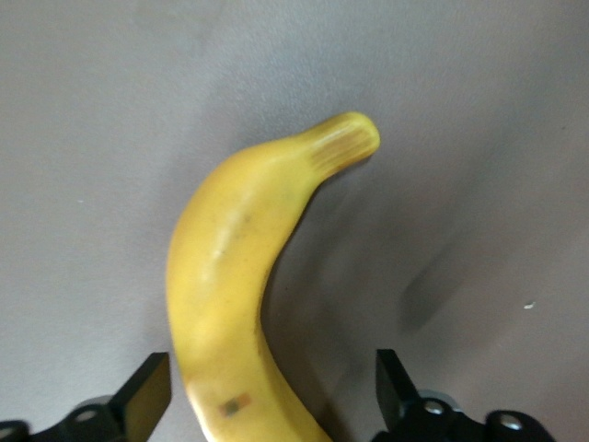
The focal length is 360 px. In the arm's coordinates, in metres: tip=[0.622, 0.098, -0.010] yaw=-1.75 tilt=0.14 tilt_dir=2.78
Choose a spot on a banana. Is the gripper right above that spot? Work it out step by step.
Banana: pixel (237, 221)
Where the gripper would land: (274, 359)
Gap right in the picture ≈ -0.008 m
Gap up in the picture ≈ 0.072 m
Picture right, in the arm's axes = (cos(yaw), sin(yaw)) = (cos(-1.75), sin(-1.75)) = (-0.178, -0.984)
Picture up, in the arm's axes = (-sin(yaw), cos(yaw)) = (0.984, -0.178)
Move = gap right × picture right + gap up × picture up = -0.008 × (-0.178, -0.984) + 0.072 × (0.984, -0.178) = (0.072, -0.005) m
New position = tip + move = (0.622, 0.098) + (0.072, -0.005) = (0.694, 0.093) m
Distance to move = √(0.072² + (-0.005)²) = 0.072 m
Lined up (within 0.02 m)? 0.072 ≥ 0.02, so no
